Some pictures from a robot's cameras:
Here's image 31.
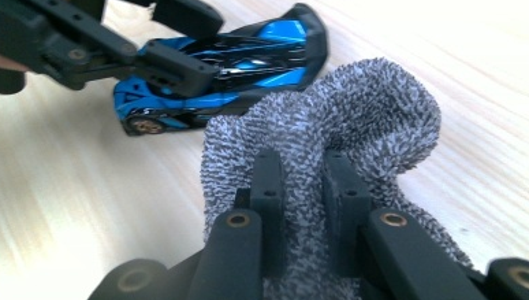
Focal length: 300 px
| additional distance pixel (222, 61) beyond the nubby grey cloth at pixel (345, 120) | 9.1 cm |
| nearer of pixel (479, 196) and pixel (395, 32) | pixel (479, 196) |
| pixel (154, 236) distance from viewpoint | 17.7 cm |
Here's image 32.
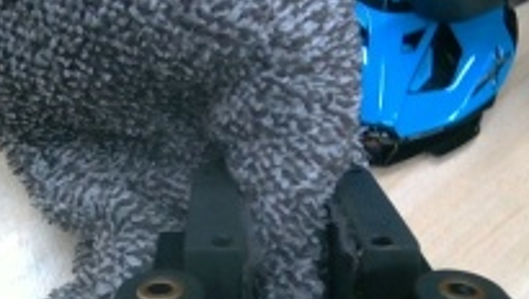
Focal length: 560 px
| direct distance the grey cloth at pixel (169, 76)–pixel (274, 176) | 2.1 cm |
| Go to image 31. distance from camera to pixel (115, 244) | 18.0 cm |
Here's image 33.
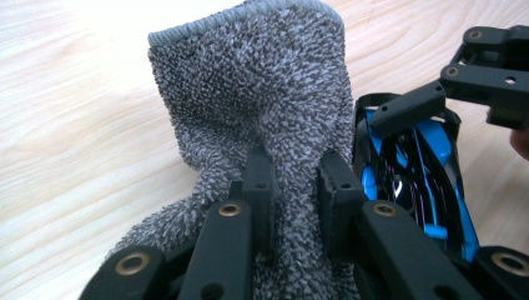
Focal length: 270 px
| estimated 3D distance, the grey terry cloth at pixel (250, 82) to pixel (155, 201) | 10.5 cm |
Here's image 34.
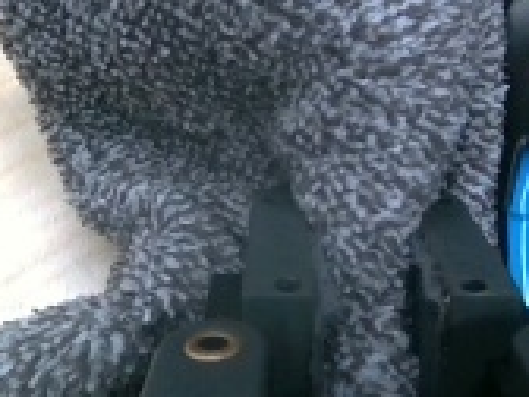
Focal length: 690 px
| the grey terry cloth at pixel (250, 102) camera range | 8.6 cm |
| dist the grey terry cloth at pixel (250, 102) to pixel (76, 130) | 3.1 cm |
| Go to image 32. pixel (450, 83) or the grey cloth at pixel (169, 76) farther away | pixel (450, 83) |
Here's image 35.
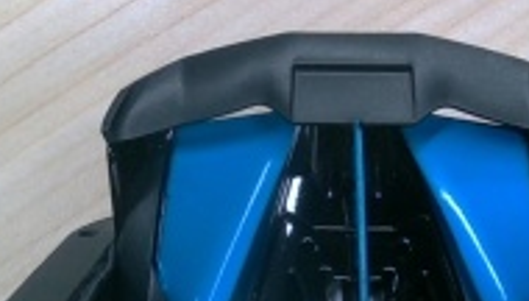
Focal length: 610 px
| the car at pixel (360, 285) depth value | 7.2 cm |
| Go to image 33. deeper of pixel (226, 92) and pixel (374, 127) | pixel (374, 127) |
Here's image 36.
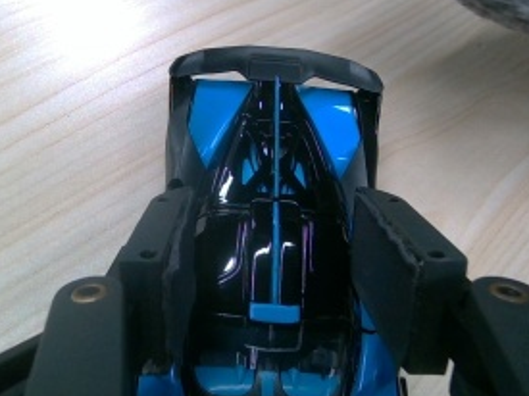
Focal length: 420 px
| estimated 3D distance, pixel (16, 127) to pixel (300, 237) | 12.4 cm |
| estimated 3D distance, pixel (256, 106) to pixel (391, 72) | 9.9 cm |
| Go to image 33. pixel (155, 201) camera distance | 15.2 cm |
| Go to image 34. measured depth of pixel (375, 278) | 7.6 cm |
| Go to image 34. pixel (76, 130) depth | 10.3 cm |
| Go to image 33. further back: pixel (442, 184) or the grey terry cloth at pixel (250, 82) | pixel (442, 184) |
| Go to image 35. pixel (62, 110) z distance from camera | 12.5 cm |
